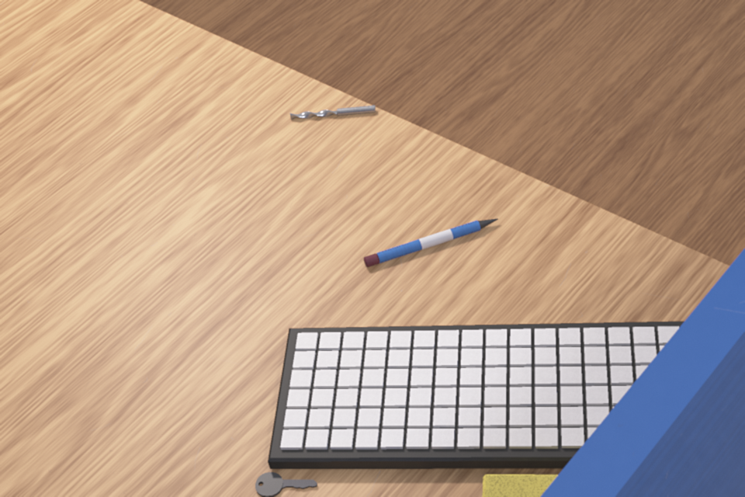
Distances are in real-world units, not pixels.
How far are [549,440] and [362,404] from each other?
0.478 feet

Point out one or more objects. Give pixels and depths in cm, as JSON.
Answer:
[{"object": "key", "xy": [278, 484], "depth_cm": 97.0}]

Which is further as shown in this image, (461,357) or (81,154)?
(81,154)

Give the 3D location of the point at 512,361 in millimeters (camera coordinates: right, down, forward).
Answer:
(108, 87, 1005)

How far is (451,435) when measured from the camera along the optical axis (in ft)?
3.165

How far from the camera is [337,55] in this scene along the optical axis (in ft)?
8.638

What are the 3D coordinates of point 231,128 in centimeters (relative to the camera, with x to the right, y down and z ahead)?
(-13.7, -11.7, 126.6)

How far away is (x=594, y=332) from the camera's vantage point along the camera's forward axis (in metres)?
1.015

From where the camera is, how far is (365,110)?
1.251 meters

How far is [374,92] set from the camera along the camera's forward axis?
2.539 metres

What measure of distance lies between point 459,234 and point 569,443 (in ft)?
0.794

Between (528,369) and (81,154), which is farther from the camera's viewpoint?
(81,154)

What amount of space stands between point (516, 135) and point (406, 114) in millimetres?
221

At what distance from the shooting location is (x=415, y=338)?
103.3 cm

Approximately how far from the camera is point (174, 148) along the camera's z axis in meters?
1.255

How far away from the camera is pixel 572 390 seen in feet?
3.213

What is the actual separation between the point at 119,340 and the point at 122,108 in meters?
0.309

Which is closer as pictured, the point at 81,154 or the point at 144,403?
the point at 144,403
